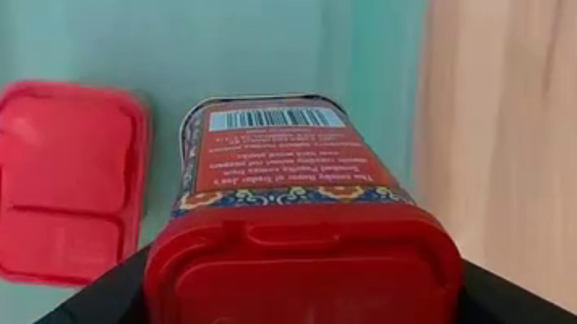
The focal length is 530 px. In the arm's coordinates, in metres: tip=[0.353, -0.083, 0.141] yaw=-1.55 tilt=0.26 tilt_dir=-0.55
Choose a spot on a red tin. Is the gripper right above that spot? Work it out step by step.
Red tin: pixel (294, 287)
Going straight down, the gripper lands at: (287, 271)
Error right in the picture ≈ -0.007 m
Error up in the picture ≈ 0.008 m, ignoring height (the point only appears below the landing spot because of the viewpoint)
Picture right, in the arm's axes = (cos(yaw), sin(yaw)) = (cos(-1.55), sin(-1.55)) = (0.021, -1.000)
Picture up, in the arm's axes = (-sin(yaw), cos(yaw)) = (1.000, 0.021)
Move = error right · picture right + error up · picture up = -0.007 · (0.021, -1.000) + 0.008 · (1.000, 0.021) = (0.008, 0.007) m
Target = tip + move = (0.353, -0.083) + (0.008, 0.007) = (0.361, -0.076) m
Distance to move = √(0.008² + 0.007²) = 0.011 m
Lined up (within 0.02 m)? 0.011 < 0.02, so yes
